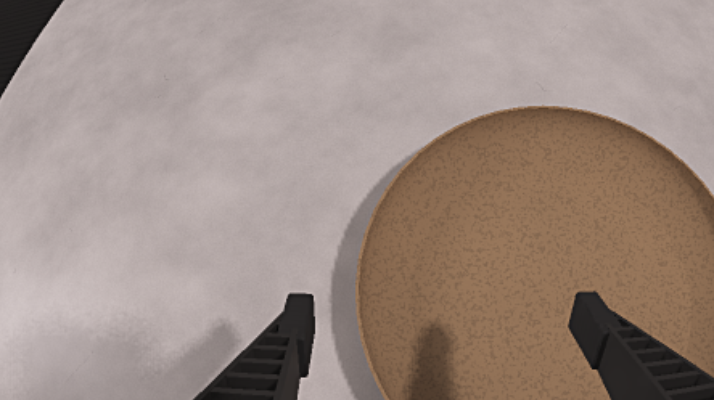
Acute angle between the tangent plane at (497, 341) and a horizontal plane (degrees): 0 deg
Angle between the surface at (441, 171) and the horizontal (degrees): 40 deg
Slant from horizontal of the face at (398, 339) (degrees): 31 deg
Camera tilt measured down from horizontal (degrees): 60 deg
